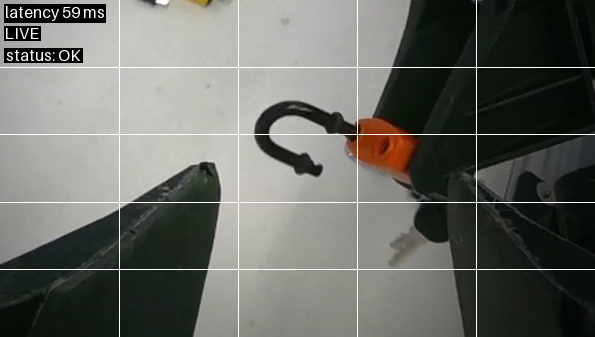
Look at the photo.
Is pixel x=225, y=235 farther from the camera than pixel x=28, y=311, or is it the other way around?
pixel x=225, y=235

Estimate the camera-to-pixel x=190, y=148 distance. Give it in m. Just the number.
0.548

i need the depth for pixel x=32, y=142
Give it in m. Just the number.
0.494

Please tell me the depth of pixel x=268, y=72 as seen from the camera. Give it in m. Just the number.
0.618

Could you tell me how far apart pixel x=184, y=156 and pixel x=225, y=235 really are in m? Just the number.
0.079

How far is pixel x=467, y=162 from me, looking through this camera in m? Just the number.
0.242

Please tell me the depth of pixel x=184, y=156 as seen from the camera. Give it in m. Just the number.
0.543

